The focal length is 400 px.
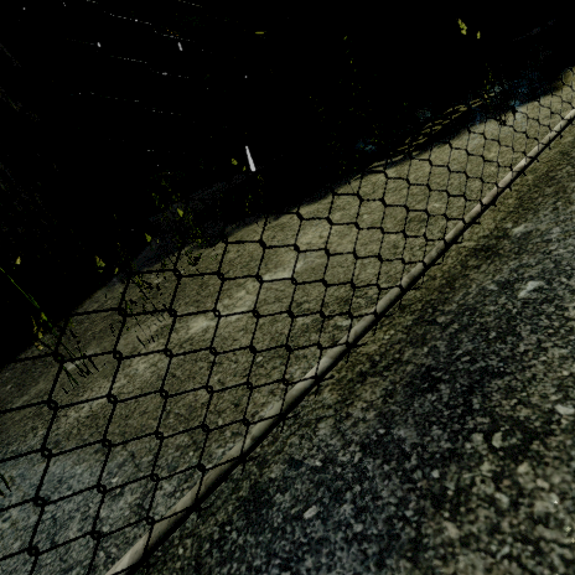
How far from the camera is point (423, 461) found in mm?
916

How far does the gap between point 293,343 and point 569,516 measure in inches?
39.9

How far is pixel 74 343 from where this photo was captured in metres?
3.27

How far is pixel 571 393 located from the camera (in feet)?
2.95

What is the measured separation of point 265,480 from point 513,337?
0.76 metres

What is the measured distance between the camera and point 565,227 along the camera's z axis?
55.6 inches

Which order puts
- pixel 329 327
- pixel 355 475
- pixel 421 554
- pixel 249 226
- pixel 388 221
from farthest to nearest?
pixel 249 226 → pixel 388 221 → pixel 329 327 → pixel 355 475 → pixel 421 554

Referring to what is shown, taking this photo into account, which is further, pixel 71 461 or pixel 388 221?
pixel 388 221

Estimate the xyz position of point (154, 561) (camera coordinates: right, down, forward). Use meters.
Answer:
(-0.33, 0.66, 1.03)

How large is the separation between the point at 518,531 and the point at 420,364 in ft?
1.57

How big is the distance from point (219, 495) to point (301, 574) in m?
0.35

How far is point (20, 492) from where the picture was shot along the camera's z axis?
162cm

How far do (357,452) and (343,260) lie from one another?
122 cm

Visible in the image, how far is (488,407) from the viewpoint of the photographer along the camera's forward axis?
0.96m

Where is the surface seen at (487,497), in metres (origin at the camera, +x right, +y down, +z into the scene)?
(0.38, 0.39, 0.80)

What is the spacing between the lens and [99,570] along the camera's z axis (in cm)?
109

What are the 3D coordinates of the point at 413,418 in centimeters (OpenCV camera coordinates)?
(31, 32, 103)

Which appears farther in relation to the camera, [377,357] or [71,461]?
[71,461]

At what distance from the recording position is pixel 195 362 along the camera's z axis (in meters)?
1.89

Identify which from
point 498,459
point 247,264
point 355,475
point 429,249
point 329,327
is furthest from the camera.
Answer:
point 247,264

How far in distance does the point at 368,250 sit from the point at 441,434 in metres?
1.23

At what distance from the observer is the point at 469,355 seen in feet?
3.66

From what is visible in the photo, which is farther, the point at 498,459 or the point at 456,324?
the point at 456,324
